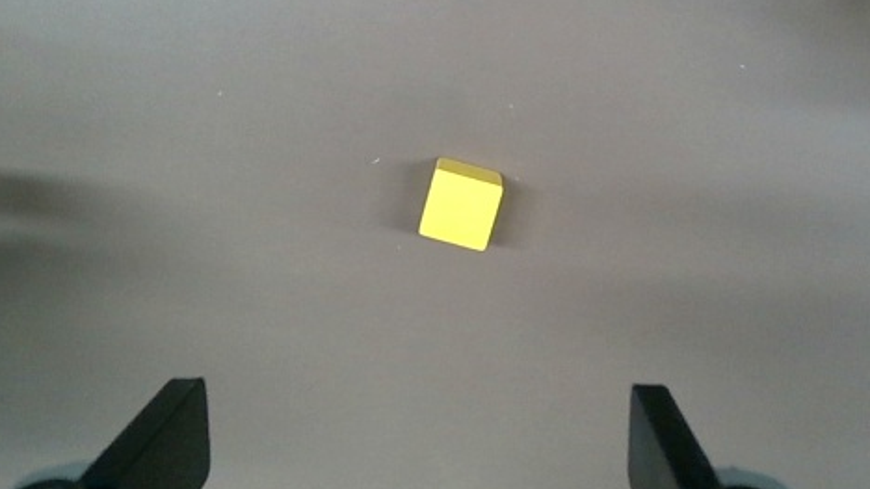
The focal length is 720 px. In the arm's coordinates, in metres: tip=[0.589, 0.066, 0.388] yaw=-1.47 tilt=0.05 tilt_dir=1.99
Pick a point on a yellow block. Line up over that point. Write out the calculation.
Yellow block: at (465, 192)
Spot straight below the gripper: (479, 150)
Offset right in the picture ≈ -0.008 m
Offset up in the picture ≈ -0.022 m
Picture right, in the arm's axes = (cos(yaw), sin(yaw)) = (cos(-1.47), sin(-1.47)) = (0.101, -0.995)
Picture up, in the arm's axes = (-sin(yaw), cos(yaw)) = (0.995, 0.101)
Move = offset right × picture right + offset up × picture up = -0.008 × (0.101, -0.995) + (-0.022) × (0.995, 0.101) = (-0.023, 0.006) m
Goal = tip + move = (0.589, 0.066) + (-0.023, 0.006) = (0.566, 0.072) m
Length of the move = √((-0.023)² + 0.006²) = 0.024 m
Lined up already (within 0.02 m)? 0.024 ≥ 0.02, so no
